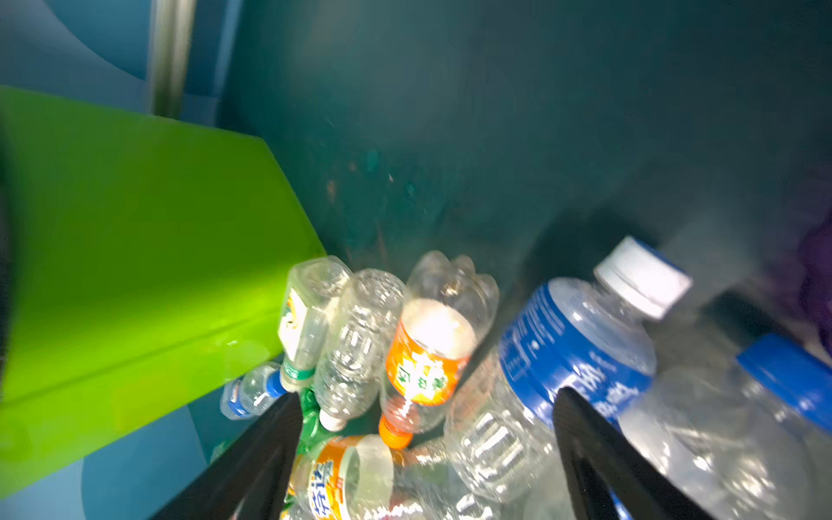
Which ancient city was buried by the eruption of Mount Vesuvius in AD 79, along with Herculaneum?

Pompeii was buried in that eruption.

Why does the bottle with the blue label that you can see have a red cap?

Its cap is actually white, not red.

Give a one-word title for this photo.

Bottles

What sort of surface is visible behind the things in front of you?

It's a plain, dark teal surface with a few small marks on it.

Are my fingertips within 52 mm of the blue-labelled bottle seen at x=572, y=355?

no

